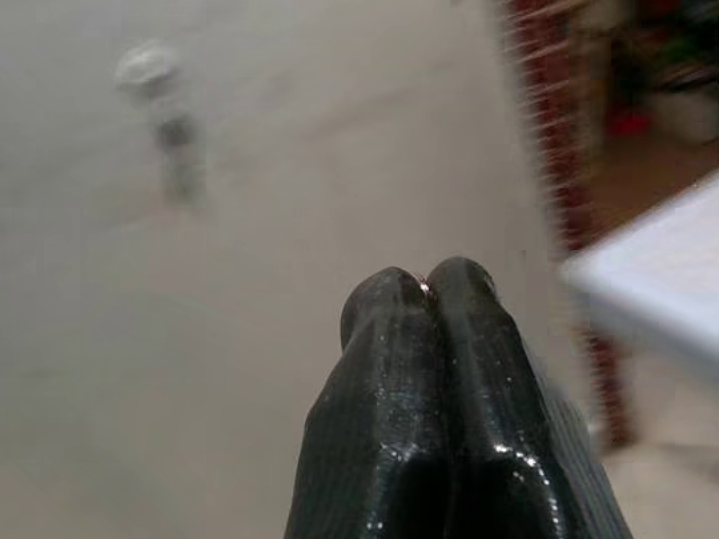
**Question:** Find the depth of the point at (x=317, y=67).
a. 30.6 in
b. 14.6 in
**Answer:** a. 30.6 in

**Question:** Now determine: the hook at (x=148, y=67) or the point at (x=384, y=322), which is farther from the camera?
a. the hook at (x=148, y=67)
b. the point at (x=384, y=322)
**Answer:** a. the hook at (x=148, y=67)

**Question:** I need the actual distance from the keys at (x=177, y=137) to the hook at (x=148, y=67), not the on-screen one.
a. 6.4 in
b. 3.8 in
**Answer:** b. 3.8 in

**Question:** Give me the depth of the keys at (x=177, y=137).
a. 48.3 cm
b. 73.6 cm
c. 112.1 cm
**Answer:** b. 73.6 cm

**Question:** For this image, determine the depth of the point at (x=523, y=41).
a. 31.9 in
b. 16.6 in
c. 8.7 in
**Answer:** a. 31.9 in

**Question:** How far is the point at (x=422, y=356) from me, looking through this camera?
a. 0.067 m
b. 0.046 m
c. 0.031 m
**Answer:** a. 0.067 m

